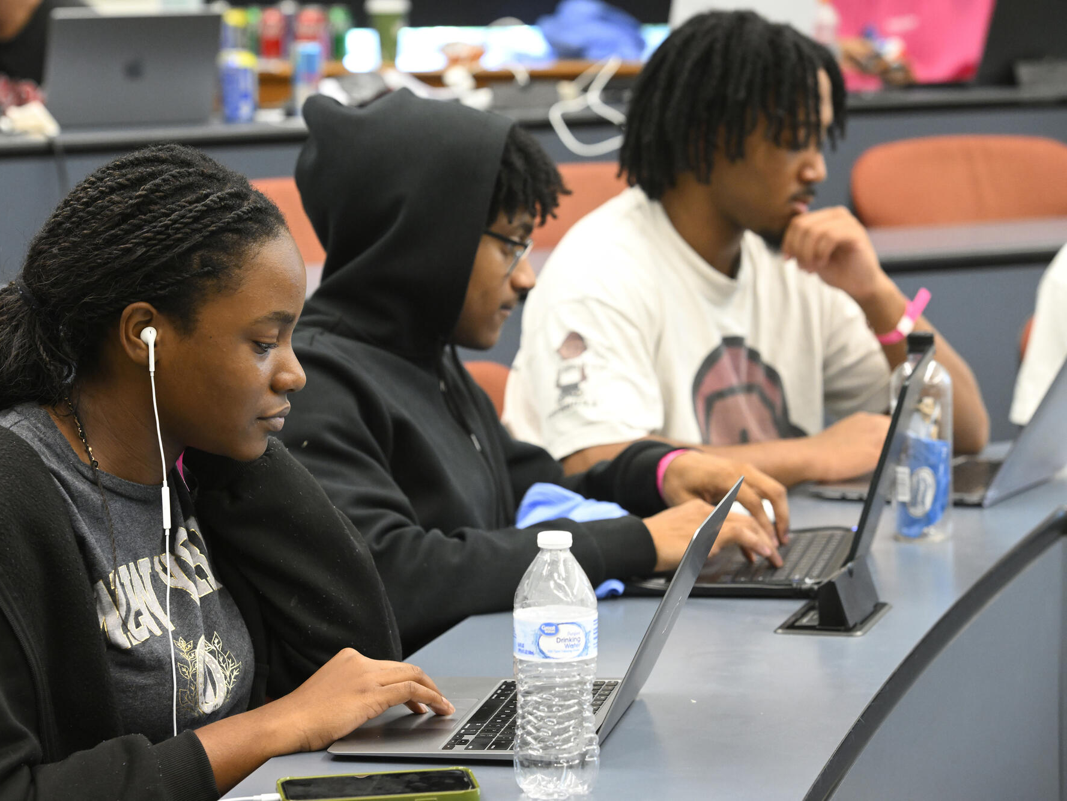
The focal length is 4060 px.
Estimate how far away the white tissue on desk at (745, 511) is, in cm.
394.6
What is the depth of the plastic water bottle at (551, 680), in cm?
246.5
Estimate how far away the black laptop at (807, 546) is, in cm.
360.7
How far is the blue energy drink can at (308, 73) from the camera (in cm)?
535.2
